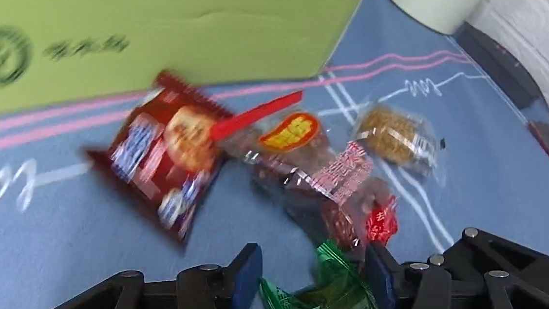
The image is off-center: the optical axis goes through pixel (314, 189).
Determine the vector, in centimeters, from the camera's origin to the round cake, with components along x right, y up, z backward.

(5.2, 2.0, -24.1)

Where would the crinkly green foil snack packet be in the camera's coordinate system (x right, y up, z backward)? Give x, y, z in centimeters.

(0.5, -5.5, -13.9)

